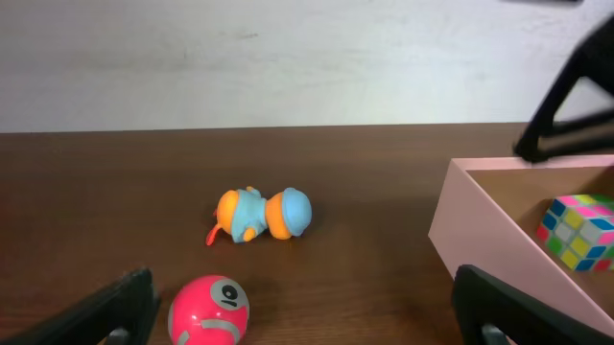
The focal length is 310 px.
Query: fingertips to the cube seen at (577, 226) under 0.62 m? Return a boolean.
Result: True
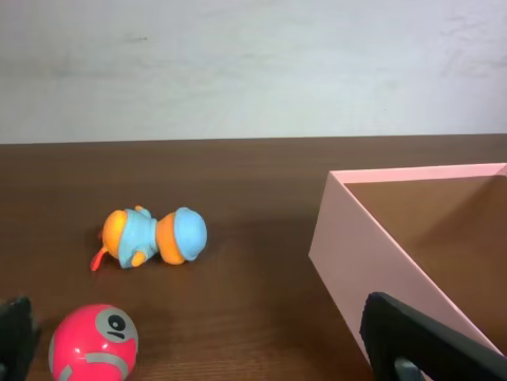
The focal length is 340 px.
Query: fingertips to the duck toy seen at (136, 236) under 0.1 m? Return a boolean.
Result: False
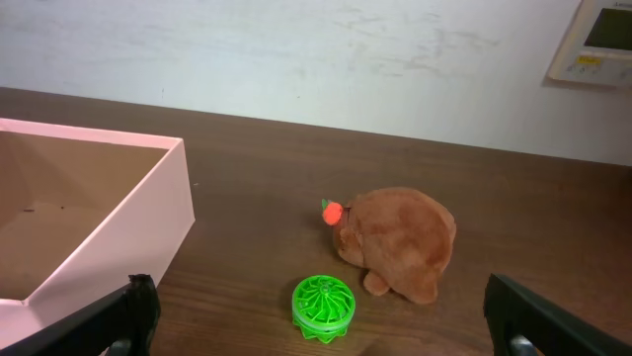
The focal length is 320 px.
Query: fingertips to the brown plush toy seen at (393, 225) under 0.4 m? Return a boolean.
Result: True
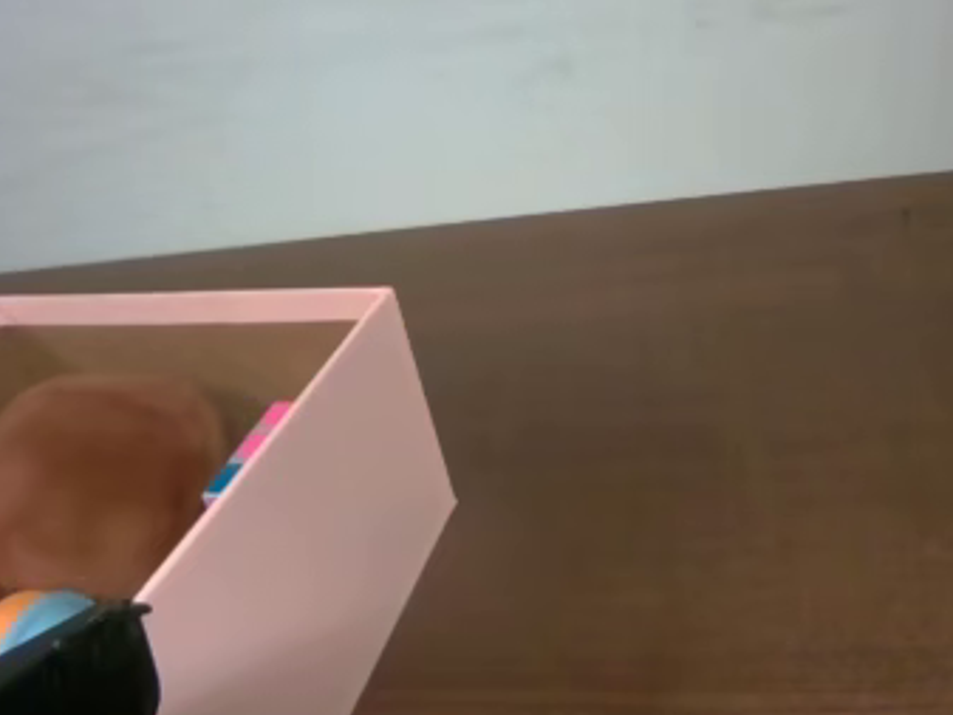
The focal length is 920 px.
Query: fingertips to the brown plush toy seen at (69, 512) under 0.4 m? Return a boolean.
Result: True
